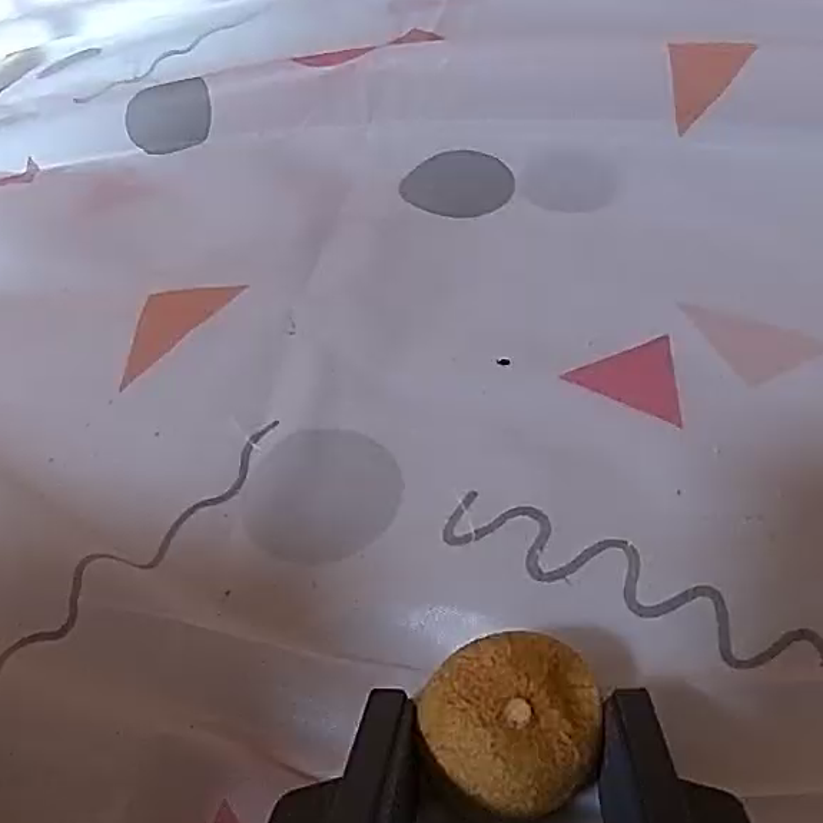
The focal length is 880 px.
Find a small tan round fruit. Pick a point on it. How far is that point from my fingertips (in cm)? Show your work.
Where the fingertips would meet: pixel (513, 724), depth ≈ 12.9 cm
Small tan round fruit: pixel (513, 743), depth ≈ 10.8 cm
Ahead = object depth − fingertip depth = 10.8 − 12.9 = -2.1 cm
Right of the fingertips ≈ 0.0 cm
Down from the fingertips ≈ -0.3 cm
Total distance = √(ahead² + right² + down²) = √((-2.1)² + 0.0² + (-0.3)²) = 2.1 cm
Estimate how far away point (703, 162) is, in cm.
22.6
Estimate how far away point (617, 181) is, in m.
0.224
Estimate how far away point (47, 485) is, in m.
0.162
